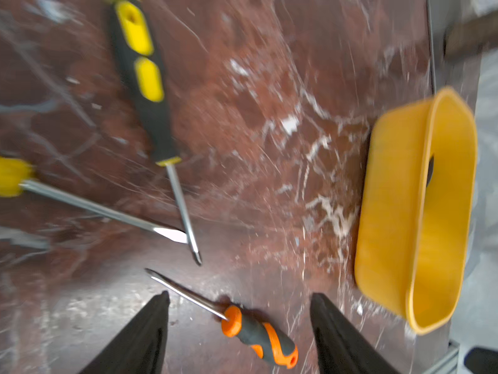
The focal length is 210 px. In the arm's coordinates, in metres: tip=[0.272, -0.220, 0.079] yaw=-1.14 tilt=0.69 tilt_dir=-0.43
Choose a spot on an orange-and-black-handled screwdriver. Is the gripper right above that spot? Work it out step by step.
Orange-and-black-handled screwdriver: pixel (271, 344)
Going straight down, the gripper lands at: (188, 256)
Offset right in the image: about 0.060 m
Offset up in the image: about -0.073 m
Image right, in the arm's axes = (cos(yaw), sin(yaw)) = (cos(-1.14), sin(-1.14)) = (0.418, -0.909)
Image up, in the arm's axes = (-sin(yaw), cos(yaw)) = (0.909, 0.418)
Move = offset right * image right + offset up * image up = 0.060 * (0.418, -0.909) + (-0.073) * (0.909, 0.418) = (-0.041, -0.085) m
New position = tip + move = (0.272, -0.220) + (-0.041, -0.085) = (0.231, -0.305) m
Length of the move = sqrt((-0.041)^2 + (-0.085)^2) = 0.094 m
Lined up (within 0.02 m)? 0.094 >= 0.02, so no
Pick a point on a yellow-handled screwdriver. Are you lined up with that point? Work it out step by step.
Yellow-handled screwdriver: pixel (8, 177)
Going straight down, the gripper lands at: (188, 256)
Offset right in the image: about -0.087 m
Offset up in the image: about 0.054 m
Image right, in the arm's axes = (cos(yaw), sin(yaw)) = (cos(-1.14), sin(-1.14)) = (0.418, -0.909)
Image up, in the arm's axes = (-sin(yaw), cos(yaw)) = (0.909, 0.418)
Move = offset right * image right + offset up * image up = -0.087 * (0.418, -0.909) + 0.054 * (0.909, 0.418) = (0.013, 0.102) m
New position = tip + move = (0.272, -0.220) + (0.013, 0.102) = (0.285, -0.118) m
Length of the move = sqrt(0.013^2 + 0.102^2) = 0.103 m
Lined up (within 0.02 m)? 0.103 >= 0.02, so no
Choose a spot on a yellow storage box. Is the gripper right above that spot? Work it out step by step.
Yellow storage box: pixel (415, 217)
Going straight down, the gripper lands at: (188, 256)
Offset right in the image: about 0.203 m
Offset up in the image: about 0.017 m
Image right, in the arm's axes = (cos(yaw), sin(yaw)) = (cos(-1.14), sin(-1.14)) = (0.418, -0.909)
Image up, in the arm's axes = (-sin(yaw), cos(yaw)) = (0.909, 0.418)
Move = offset right * image right + offset up * image up = 0.203 * (0.418, -0.909) + 0.017 * (0.909, 0.418) = (0.100, -0.177) m
New position = tip + move = (0.272, -0.220) + (0.100, -0.177) = (0.372, -0.397) m
Length of the move = sqrt(0.100^2 + (-0.177)^2) = 0.203 m
Lined up (within 0.02 m)? 0.203 >= 0.02, so no
